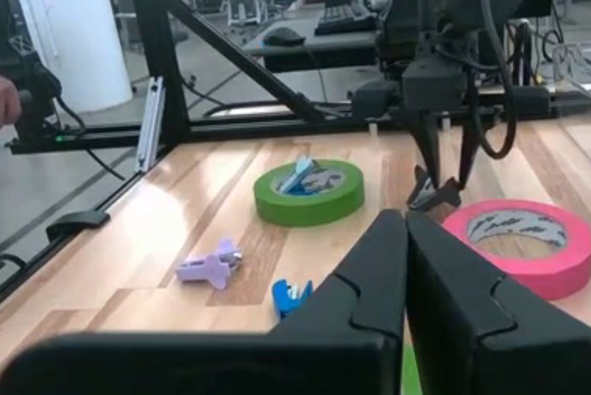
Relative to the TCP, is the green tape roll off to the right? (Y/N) N.
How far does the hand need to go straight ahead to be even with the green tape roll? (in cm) 35.5 cm.
